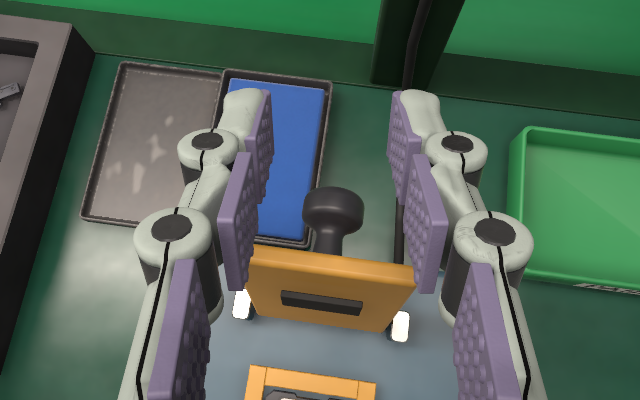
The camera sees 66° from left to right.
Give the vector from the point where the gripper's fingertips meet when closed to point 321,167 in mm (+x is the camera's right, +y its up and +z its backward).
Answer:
(-2, 7, -166)

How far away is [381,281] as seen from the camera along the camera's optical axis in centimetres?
15.5

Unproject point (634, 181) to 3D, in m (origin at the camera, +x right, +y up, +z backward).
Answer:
(0.199, 0.012, -0.314)

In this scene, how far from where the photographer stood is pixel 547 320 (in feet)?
0.971

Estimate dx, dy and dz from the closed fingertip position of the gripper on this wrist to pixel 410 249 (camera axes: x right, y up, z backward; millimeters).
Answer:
(19, -25, 20)

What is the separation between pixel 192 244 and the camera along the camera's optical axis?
0.307 feet

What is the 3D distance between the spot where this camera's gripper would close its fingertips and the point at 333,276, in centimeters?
4.0

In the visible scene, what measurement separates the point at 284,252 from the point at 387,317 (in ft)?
0.208

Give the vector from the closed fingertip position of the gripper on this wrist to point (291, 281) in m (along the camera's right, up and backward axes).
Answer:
(-0.013, -0.040, -0.029)

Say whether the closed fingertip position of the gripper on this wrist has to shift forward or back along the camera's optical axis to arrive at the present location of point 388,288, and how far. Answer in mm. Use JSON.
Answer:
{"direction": "forward", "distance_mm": 20}

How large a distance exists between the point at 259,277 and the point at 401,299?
49 millimetres

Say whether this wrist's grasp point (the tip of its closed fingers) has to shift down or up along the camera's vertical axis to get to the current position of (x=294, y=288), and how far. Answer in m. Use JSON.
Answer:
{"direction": "down", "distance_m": 0.044}

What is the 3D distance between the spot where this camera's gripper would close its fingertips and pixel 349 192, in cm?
3.3

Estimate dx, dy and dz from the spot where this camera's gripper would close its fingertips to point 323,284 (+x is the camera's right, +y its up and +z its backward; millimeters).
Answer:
(-2, -41, -27)

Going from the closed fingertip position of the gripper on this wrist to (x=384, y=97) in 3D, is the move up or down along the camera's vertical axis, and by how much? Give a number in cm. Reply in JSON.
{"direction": "up", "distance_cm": 5.6}

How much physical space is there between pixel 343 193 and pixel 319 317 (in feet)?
0.237

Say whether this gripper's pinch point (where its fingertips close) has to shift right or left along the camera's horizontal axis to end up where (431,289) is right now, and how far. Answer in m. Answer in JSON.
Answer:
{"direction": "right", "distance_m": 0.022}

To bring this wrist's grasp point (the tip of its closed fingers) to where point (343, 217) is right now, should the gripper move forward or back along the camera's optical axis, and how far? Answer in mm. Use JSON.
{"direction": "forward", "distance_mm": 28}

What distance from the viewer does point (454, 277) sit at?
0.328 ft

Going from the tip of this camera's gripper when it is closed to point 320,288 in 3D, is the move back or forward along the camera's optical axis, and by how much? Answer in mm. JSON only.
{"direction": "forward", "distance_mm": 32}
